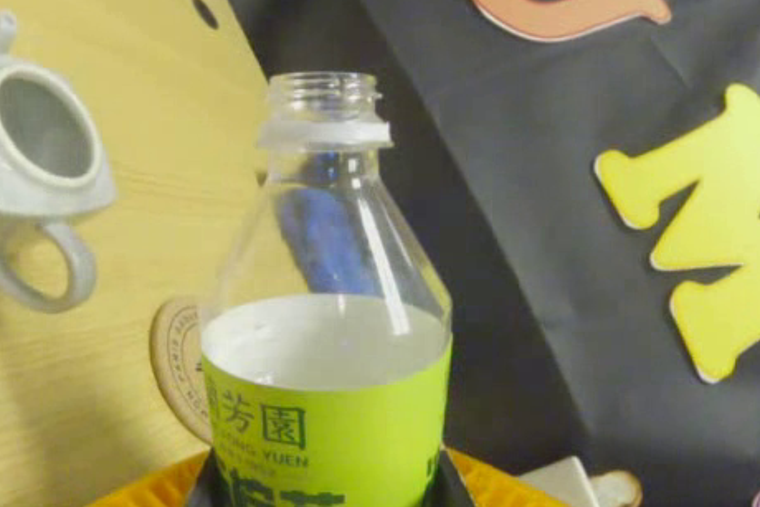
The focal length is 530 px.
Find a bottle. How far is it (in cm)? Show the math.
Position in the image: (329, 306)
Opposite edges: (204, 358), (448, 358)
Apparent size = 448 - 204 = 244 px
True size ~ 5.4 cm
Depth = focal length * true size / apparent size = 530 * 5.4 / 244 = 11.7 cm
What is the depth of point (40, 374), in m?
0.19
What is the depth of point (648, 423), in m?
0.54
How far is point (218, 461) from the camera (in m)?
0.12
